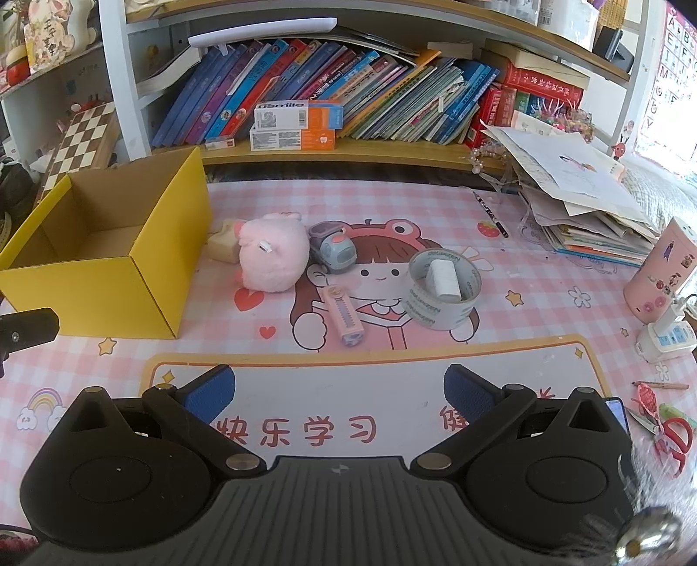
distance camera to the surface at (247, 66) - 454 mm
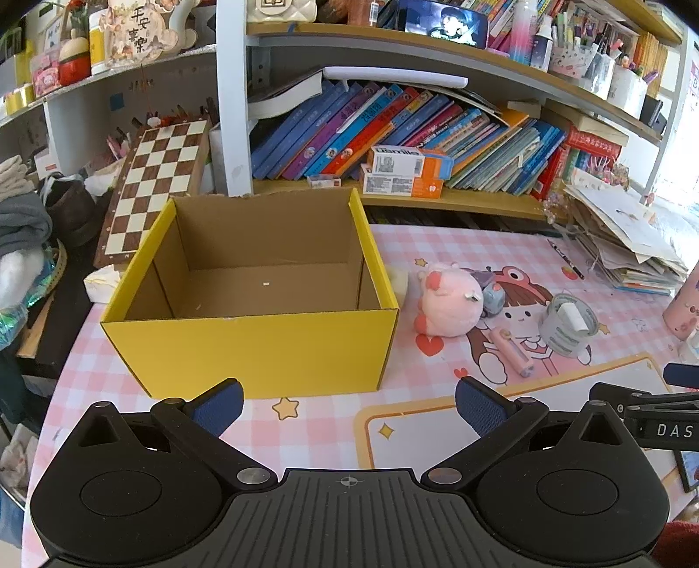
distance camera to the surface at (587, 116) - 498 mm
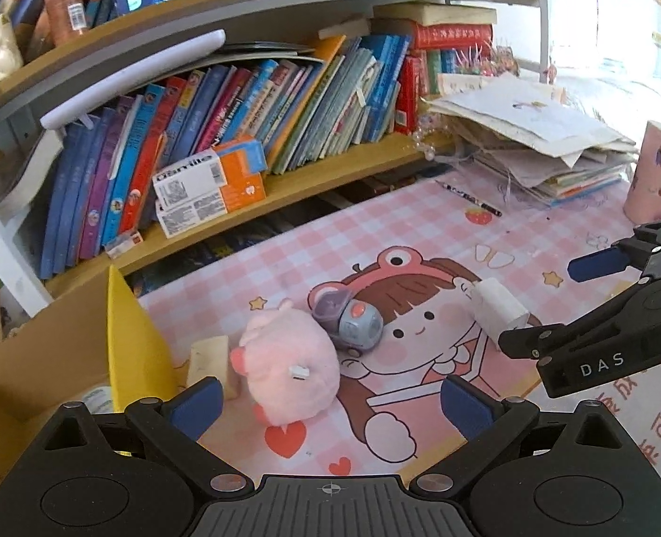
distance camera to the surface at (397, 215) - 474 mm
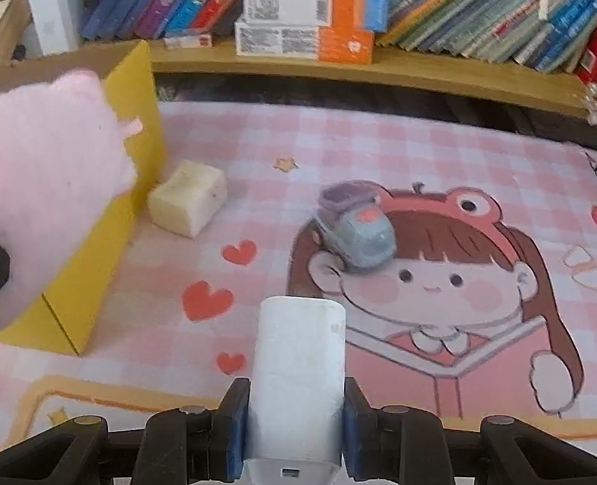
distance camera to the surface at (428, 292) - 325 mm
